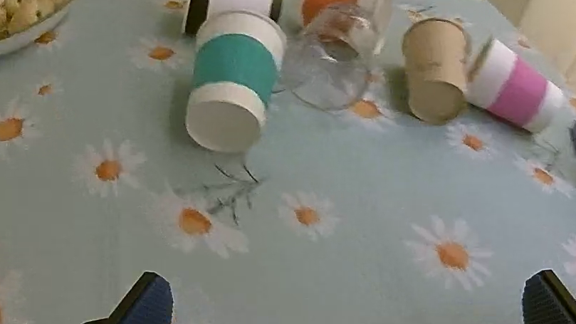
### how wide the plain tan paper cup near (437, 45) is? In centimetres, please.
5.3 cm

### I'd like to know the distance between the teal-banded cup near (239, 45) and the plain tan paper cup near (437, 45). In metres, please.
0.184 m

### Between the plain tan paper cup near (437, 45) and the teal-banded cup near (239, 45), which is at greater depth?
the plain tan paper cup

